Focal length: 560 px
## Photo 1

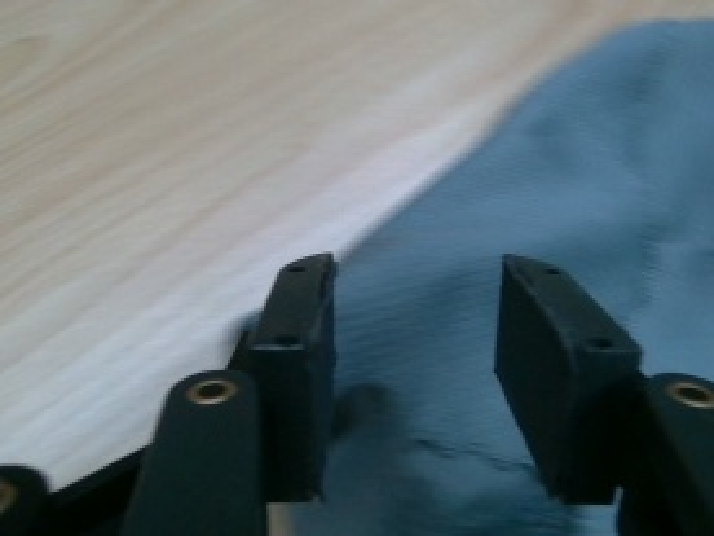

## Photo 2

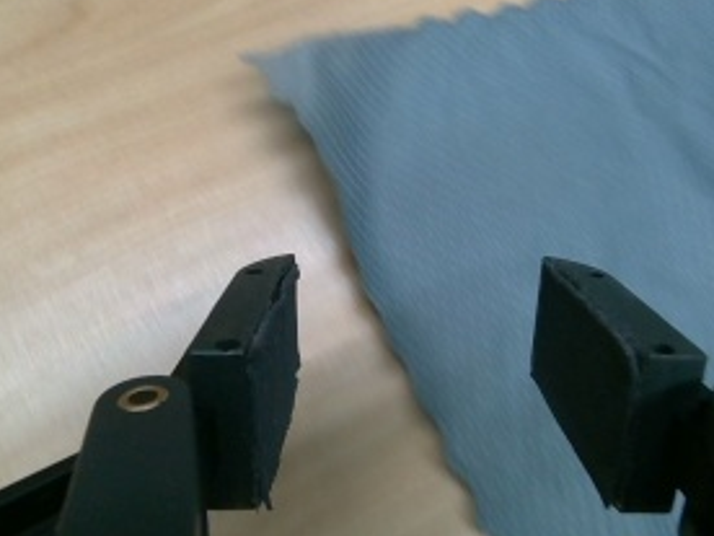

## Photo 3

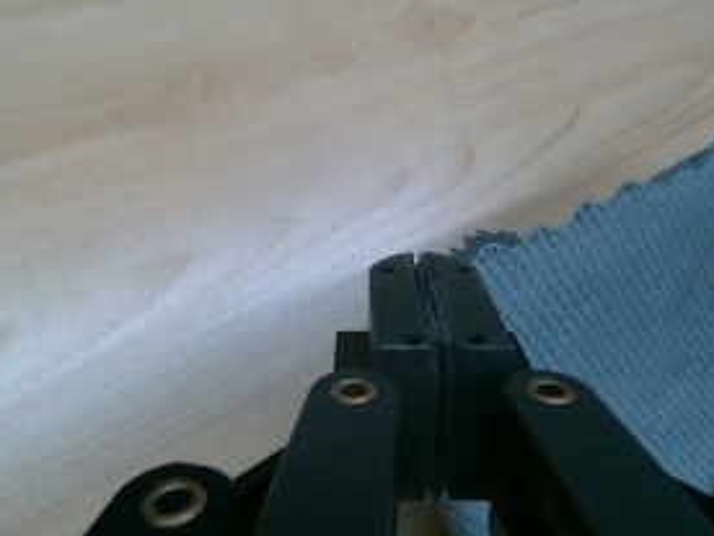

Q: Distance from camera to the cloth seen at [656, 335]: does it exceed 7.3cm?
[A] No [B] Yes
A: [B] Yes
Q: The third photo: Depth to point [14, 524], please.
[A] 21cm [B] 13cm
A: [B] 13cm
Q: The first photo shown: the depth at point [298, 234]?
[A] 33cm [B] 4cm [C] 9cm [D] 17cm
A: [D] 17cm
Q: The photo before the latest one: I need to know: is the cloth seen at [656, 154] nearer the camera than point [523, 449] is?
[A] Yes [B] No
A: [B] No
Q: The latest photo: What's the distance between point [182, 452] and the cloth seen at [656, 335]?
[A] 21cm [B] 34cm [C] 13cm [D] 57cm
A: [C] 13cm
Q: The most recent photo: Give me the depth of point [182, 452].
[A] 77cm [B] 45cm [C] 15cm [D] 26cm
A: [C] 15cm
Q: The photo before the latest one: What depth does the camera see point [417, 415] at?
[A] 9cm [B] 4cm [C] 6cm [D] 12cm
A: [D] 12cm
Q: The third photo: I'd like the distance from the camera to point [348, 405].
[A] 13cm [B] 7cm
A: [B] 7cm
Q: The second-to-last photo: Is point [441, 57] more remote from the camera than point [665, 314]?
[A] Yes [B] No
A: [A] Yes
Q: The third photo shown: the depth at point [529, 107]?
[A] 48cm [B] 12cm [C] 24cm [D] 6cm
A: [C] 24cm
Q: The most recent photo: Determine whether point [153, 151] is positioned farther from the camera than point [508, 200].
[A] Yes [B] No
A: [B] No
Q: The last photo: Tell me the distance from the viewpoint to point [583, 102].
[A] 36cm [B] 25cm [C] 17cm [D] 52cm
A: [B] 25cm
